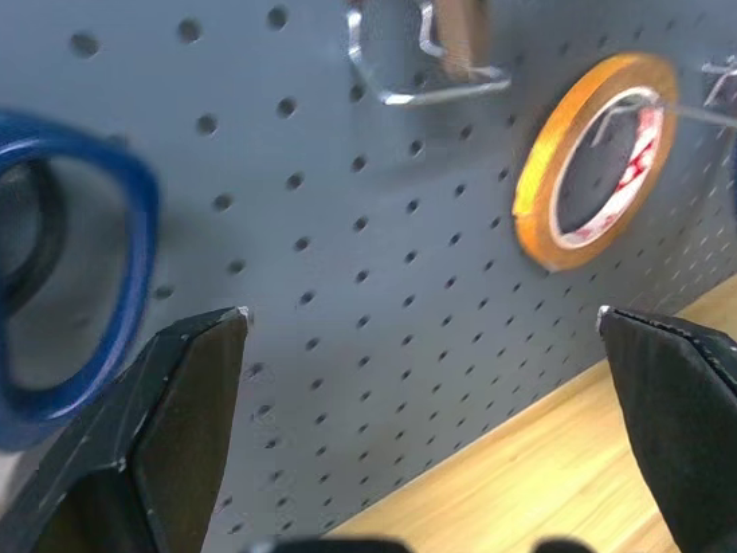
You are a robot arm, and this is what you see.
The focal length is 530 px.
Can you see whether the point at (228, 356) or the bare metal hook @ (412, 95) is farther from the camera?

bare metal hook @ (412, 95)

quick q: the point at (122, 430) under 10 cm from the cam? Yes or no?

yes

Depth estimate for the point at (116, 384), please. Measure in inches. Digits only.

3

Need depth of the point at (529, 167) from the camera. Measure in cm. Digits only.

23

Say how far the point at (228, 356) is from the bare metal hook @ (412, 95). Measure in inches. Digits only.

5

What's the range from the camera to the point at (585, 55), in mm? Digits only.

221

